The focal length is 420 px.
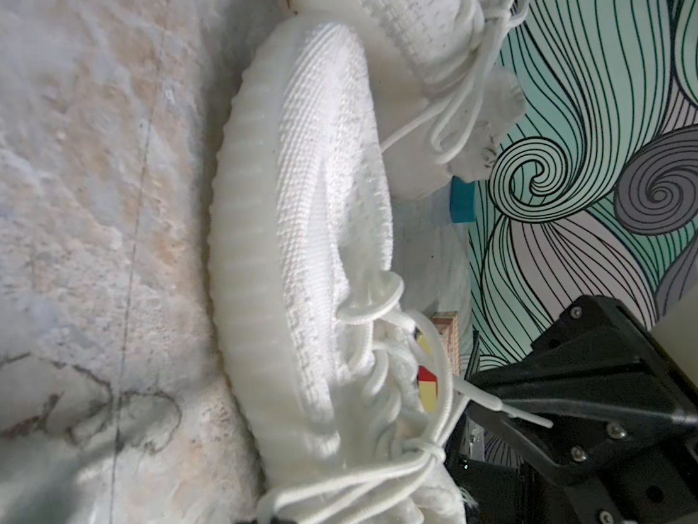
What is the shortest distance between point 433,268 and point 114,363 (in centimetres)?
37.3

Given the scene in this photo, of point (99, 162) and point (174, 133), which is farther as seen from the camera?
point (174, 133)

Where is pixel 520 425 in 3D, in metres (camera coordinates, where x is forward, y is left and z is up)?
(0.229, -0.083, -0.078)

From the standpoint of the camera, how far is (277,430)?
0.136 meters

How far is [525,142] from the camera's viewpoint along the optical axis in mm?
706

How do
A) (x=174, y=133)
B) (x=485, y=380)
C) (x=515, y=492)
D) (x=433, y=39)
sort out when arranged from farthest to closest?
(x=515, y=492), (x=485, y=380), (x=433, y=39), (x=174, y=133)

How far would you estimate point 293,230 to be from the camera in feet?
0.430

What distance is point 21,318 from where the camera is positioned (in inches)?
2.96

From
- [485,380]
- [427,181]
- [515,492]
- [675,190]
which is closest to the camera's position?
[485,380]

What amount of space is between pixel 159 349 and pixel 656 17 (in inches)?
28.52

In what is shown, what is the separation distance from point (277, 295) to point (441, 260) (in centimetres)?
36.6

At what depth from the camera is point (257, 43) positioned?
162mm

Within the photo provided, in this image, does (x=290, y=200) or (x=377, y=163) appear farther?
(x=377, y=163)

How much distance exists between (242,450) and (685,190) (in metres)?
0.713

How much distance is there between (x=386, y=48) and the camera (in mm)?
210

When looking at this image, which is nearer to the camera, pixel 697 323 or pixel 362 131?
pixel 362 131

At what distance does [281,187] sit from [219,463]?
8.6 centimetres

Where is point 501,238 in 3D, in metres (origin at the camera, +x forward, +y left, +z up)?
(0.751, -0.233, 0.031)

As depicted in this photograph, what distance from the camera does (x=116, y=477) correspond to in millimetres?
94

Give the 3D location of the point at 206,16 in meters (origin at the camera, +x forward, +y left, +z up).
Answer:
(0.136, 0.046, 0.073)

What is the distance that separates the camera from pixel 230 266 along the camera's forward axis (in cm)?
12.6

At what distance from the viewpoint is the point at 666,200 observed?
26.49 inches
